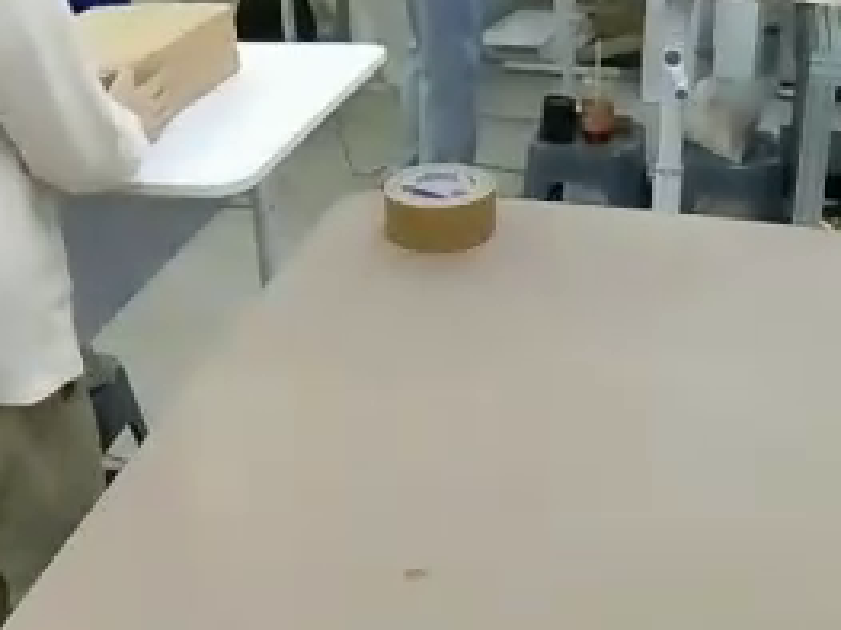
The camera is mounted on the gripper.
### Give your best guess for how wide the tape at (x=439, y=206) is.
11.1 cm.

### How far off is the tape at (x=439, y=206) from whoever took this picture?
108.8 cm.

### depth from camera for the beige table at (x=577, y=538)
75.8 cm.

